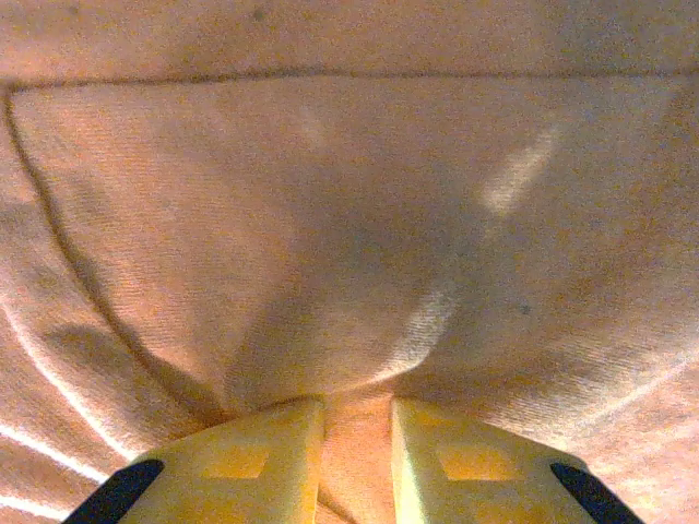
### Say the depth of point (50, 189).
Estimated at 0.074 metres.

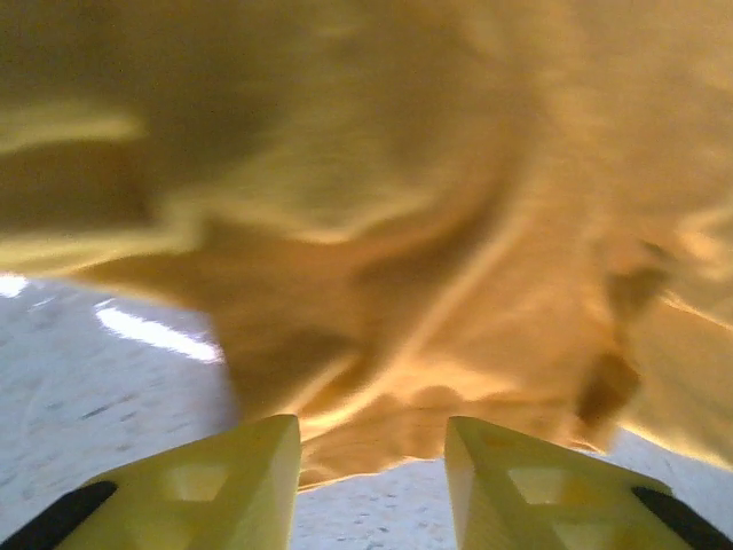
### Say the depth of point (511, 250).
Estimated at 0.146 metres.

